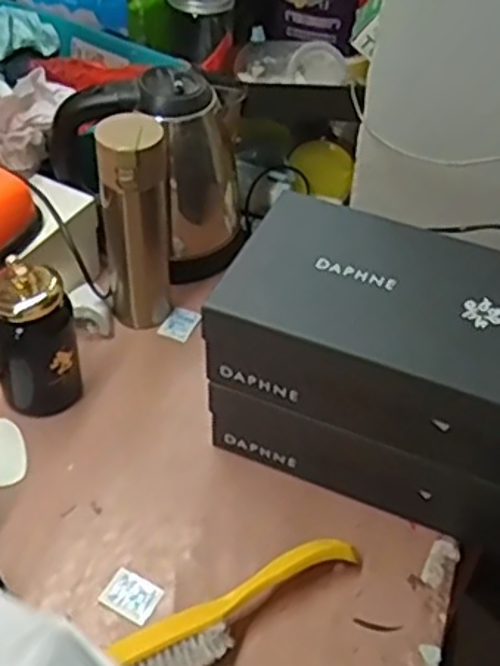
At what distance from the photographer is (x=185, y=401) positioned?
0.86 meters

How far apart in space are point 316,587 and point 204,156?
465 mm

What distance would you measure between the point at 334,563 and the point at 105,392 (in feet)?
0.97

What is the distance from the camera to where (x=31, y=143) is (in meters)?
0.90

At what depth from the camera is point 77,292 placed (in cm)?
87.8

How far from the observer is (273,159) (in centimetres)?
108.4

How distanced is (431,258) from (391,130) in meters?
0.20

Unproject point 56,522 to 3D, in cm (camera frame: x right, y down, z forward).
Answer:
(-17.2, 16.9, 75.7)

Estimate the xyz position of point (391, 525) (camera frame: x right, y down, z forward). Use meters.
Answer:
(0.130, 0.176, 0.761)

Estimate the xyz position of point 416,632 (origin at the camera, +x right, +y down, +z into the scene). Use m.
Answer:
(0.138, 0.248, 0.692)

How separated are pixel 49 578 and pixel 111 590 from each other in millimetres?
54

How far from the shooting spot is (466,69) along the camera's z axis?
2.561 ft

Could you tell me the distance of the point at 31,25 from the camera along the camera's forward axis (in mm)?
1120

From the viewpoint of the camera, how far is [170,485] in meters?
0.79

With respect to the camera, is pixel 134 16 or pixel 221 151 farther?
pixel 134 16

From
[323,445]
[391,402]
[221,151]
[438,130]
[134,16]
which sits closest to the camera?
[391,402]

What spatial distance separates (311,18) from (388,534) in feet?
2.56

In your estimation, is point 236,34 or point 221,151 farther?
point 236,34

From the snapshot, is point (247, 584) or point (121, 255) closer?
point (247, 584)

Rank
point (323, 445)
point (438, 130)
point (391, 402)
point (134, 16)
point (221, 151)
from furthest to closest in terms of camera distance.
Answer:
point (134, 16)
point (221, 151)
point (438, 130)
point (323, 445)
point (391, 402)

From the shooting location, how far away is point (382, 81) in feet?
2.73

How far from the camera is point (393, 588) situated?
2.361ft

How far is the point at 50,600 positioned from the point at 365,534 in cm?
27.6
